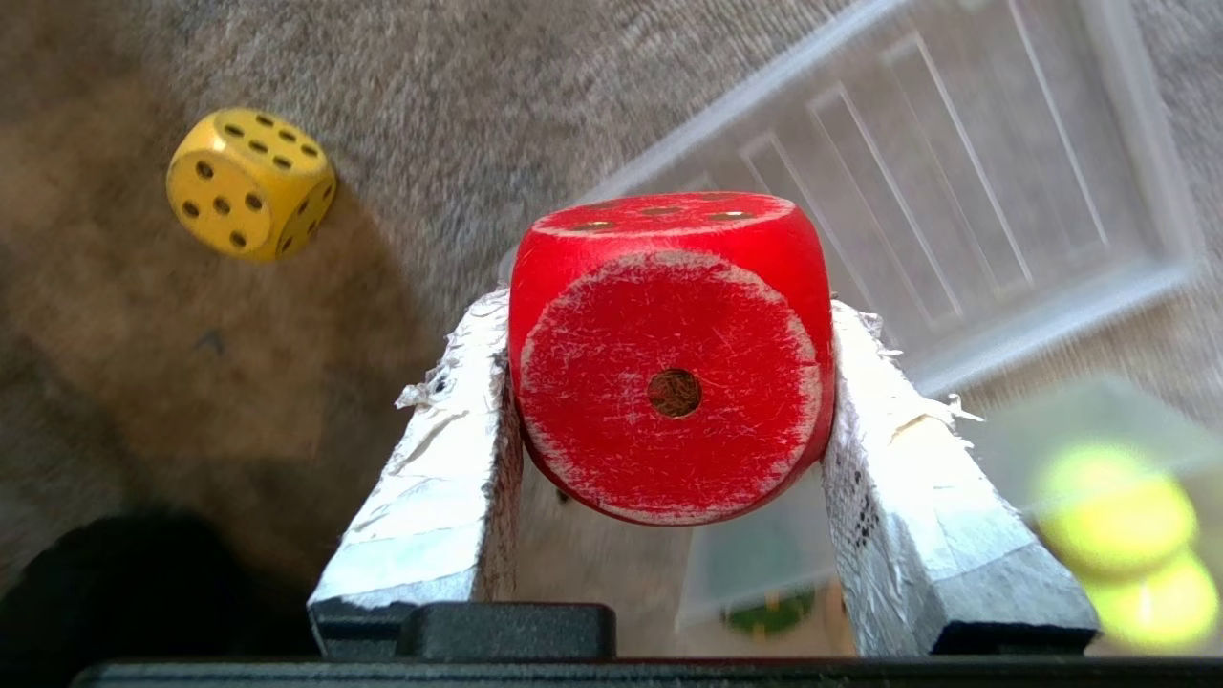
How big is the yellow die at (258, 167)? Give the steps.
Real span ~ 6.6 cm
Opposite edges: (215, 249), (283, 121)
Apparent span = sqrt((283 - 215)**2 + (249 - 121)**2) = 145 px
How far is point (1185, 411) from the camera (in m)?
0.311
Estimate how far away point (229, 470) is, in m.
0.410
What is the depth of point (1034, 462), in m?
0.307
